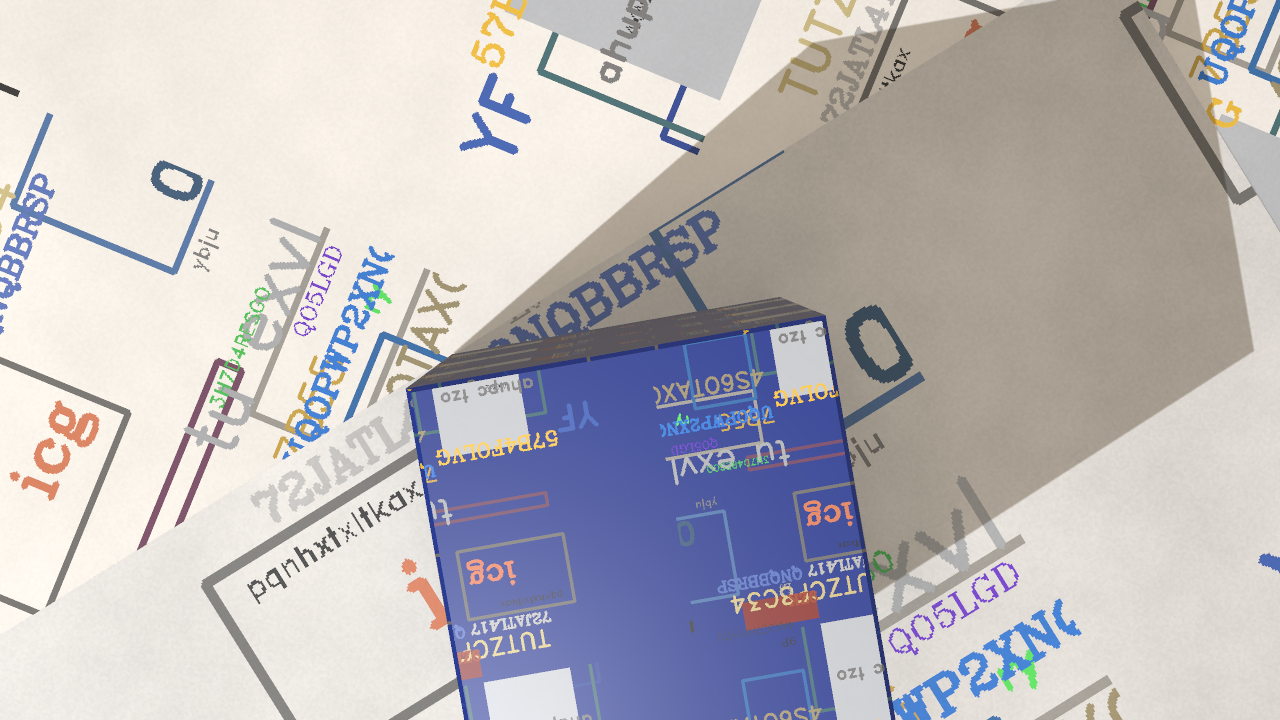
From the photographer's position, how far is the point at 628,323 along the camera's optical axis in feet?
2.775

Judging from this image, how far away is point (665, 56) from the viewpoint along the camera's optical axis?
0.846m

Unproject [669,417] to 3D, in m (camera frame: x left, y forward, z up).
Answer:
(-0.005, 0.661, -0.010)

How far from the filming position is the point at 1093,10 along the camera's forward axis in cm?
84.6

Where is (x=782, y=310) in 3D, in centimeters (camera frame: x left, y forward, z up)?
(-2.7, 73.6, 0.9)

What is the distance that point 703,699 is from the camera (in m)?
0.662

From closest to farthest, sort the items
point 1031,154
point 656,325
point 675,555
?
point 675,555 < point 656,325 < point 1031,154

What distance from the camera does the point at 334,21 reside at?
84.6 centimetres

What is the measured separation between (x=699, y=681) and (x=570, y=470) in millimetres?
42

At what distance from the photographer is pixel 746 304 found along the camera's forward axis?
83.1cm

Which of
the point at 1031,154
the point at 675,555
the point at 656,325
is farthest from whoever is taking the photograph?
the point at 1031,154

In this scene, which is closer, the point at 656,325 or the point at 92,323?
the point at 656,325

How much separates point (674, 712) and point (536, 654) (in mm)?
25

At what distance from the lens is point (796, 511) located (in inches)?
26.04

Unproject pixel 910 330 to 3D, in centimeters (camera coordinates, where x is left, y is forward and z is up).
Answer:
(-5.8, 84.8, 0.6)

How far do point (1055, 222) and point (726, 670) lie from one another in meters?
0.216

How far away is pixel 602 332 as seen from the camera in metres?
0.807

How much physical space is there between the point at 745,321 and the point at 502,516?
7.0 cm

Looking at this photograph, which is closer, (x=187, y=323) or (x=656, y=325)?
(x=656, y=325)

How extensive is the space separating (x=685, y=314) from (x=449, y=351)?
53mm

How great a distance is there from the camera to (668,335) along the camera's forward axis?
70.3cm

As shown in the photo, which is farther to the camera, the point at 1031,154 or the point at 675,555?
the point at 1031,154
